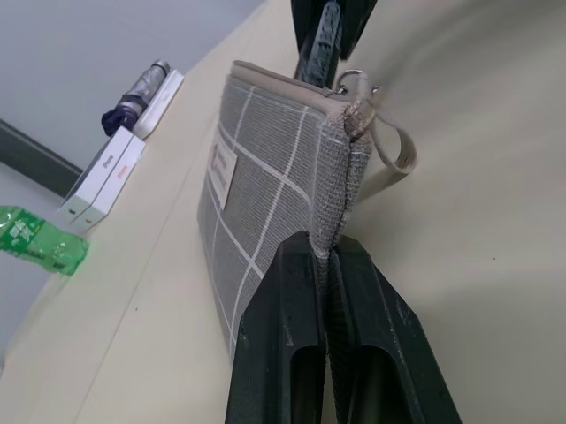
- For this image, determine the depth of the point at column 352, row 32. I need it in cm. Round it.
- Around 17 centimetres.
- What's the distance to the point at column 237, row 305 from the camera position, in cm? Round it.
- Looks like 14 centimetres.
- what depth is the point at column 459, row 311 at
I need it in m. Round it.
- The camera is 0.10 metres from the point at column 459, row 311.
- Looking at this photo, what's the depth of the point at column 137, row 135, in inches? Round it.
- Approximately 25 inches.
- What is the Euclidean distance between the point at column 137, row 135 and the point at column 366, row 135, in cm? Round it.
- I get 64 centimetres.
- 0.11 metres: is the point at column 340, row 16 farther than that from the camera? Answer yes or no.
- Yes.
